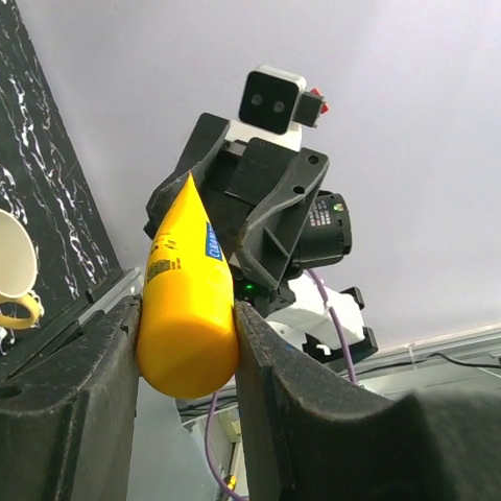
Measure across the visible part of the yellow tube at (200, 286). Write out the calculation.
Physical size ~ 2.7 cm
Endpoints: (144, 286), (232, 286)
Size in pixels = 232 - 144 = 88 px
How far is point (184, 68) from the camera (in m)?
0.770
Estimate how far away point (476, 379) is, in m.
0.765
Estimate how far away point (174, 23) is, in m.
0.753
